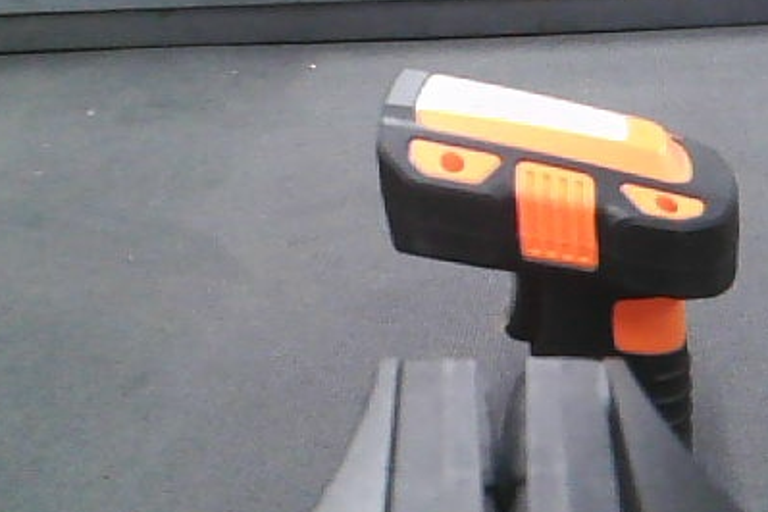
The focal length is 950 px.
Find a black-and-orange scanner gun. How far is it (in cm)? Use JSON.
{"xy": [609, 212], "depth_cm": 24.5}
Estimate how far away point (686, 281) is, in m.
0.254
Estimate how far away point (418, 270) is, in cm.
53.4
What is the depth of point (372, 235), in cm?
57.6
